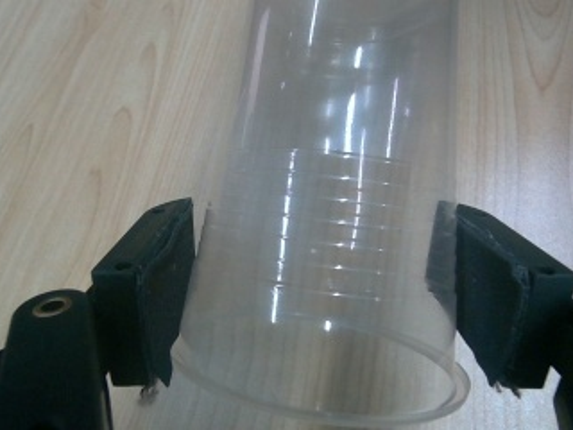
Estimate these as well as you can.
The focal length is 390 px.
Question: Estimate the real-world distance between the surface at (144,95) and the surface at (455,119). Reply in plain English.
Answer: They're about 6.9 in apart.

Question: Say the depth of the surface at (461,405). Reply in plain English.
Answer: Close to 5.3 in.

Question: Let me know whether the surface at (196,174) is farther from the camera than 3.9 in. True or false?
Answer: true

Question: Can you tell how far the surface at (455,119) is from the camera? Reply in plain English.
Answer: I'd say 7.3 in.

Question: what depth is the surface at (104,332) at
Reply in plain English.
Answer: Maybe 2.8 in.

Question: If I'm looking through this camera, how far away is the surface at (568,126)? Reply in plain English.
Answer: It's about 6.9 in away.

